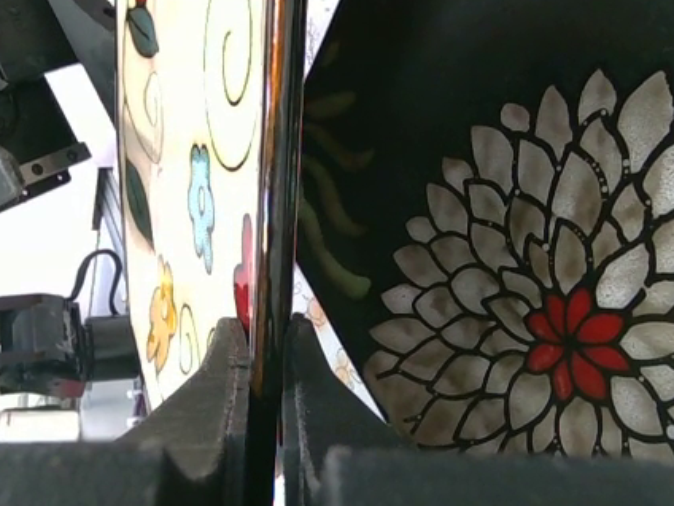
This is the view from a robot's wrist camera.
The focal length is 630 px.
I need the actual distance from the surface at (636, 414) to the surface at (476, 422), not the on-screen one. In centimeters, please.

4.6 centimeters

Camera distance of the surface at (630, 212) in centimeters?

15.7 centimeters

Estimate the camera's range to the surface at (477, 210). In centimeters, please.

19.5 centimeters

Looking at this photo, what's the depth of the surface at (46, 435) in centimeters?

98.3 centimeters

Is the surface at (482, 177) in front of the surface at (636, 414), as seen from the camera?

No

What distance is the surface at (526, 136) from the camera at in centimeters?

18.2 centimeters

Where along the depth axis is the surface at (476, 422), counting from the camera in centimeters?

18.5 centimeters

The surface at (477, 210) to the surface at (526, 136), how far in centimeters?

2.7 centimeters

